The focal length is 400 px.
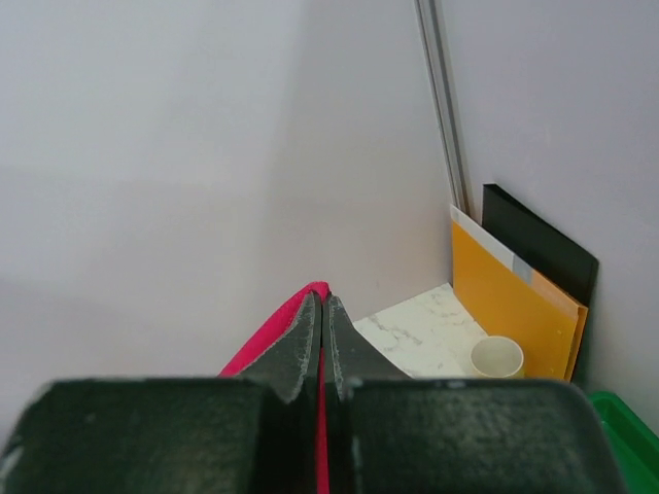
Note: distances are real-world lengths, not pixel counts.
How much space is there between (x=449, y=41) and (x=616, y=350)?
0.512 meters

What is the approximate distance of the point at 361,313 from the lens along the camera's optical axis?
93.3 cm

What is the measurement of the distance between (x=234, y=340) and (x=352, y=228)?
364 mm

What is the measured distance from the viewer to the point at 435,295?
36.11 inches

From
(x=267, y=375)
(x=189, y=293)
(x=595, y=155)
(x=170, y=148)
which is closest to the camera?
(x=267, y=375)

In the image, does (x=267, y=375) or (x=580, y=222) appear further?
(x=580, y=222)

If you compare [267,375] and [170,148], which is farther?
[170,148]

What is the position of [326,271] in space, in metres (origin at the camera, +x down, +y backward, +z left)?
(0.049, -0.849, 0.001)

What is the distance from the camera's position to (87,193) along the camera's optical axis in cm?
66.2

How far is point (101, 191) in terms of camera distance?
2.181 feet

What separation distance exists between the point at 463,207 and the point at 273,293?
0.431 metres

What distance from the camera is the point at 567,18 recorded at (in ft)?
1.314

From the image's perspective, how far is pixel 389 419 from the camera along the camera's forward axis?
1.25 inches

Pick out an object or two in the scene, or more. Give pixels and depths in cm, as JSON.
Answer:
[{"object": "orange-yellow envelope", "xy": [510, 298], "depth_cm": 67.2}, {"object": "small white cup", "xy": [496, 357], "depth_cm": 67.4}]

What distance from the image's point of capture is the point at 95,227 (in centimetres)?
69.4

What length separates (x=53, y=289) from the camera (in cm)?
73.6

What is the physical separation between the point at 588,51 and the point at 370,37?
0.335 m

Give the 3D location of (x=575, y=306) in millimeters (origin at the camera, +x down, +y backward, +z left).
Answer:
(76, -522, -324)
